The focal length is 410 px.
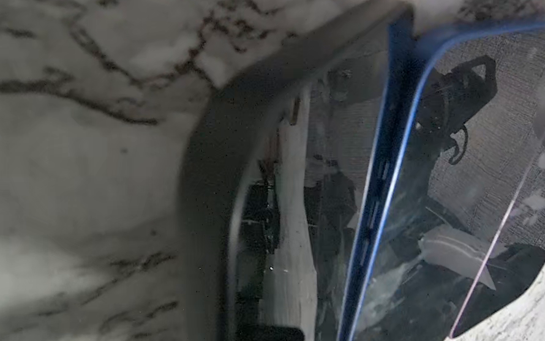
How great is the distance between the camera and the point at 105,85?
67 mm

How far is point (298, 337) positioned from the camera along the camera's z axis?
0.363ft

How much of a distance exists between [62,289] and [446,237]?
0.119 metres

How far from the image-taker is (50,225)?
0.245 feet

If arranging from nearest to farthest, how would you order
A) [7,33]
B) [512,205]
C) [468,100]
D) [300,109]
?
[7,33], [300,109], [468,100], [512,205]

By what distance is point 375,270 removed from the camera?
12.9 cm

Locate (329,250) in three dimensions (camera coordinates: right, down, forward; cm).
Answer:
(1.5, 2.0, 11.1)

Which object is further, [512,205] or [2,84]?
[512,205]

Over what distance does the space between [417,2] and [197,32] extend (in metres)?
0.055

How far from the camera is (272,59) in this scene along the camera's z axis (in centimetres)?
7.9

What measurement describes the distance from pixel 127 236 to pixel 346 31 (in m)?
0.059

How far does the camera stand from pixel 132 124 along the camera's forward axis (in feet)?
0.241

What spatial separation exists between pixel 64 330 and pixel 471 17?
12.2cm

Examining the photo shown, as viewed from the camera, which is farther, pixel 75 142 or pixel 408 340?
pixel 408 340

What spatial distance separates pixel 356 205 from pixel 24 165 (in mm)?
77

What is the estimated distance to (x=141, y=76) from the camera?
0.070 metres

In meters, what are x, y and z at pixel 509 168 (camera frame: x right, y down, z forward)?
(0.081, -0.001, 0.143)

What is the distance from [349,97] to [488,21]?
4.5 centimetres

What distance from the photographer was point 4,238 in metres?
0.071

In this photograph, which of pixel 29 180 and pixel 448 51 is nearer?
pixel 29 180

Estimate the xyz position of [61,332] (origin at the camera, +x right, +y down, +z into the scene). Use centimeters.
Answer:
(-4.5, 3.2, 8.8)

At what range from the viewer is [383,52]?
0.290ft

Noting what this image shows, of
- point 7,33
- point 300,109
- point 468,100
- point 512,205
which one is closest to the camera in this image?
point 7,33
